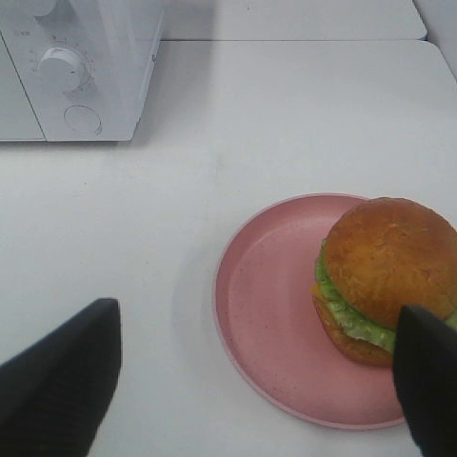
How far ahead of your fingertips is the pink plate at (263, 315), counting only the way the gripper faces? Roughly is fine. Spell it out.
two hundred thirty-two millimetres
